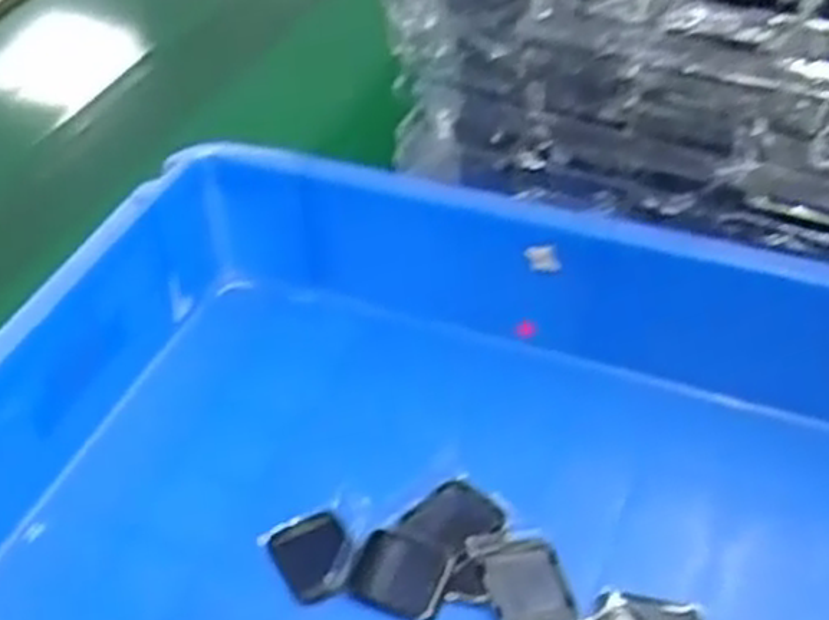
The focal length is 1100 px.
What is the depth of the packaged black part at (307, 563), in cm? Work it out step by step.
Edges: (294, 520), (332, 594)
Actual span ≈ 3.5 cm
Apparent span = √((332 - 294)² + (594 - 520)²) = 83 px
Depth = focal length · actual span / apparent span = 1100 · 3.5 / 83 = 46.4 cm
